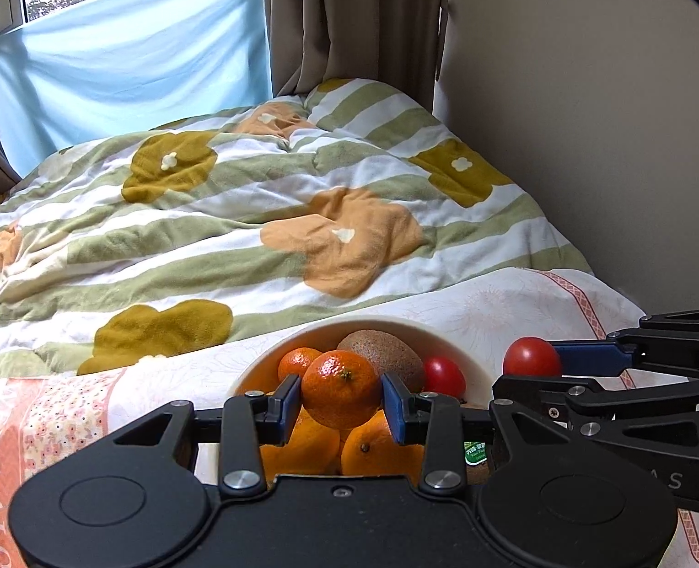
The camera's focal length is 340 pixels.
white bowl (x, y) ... (384, 328)
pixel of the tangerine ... (341, 387)
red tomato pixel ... (444, 376)
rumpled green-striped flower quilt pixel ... (256, 206)
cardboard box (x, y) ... not in frame
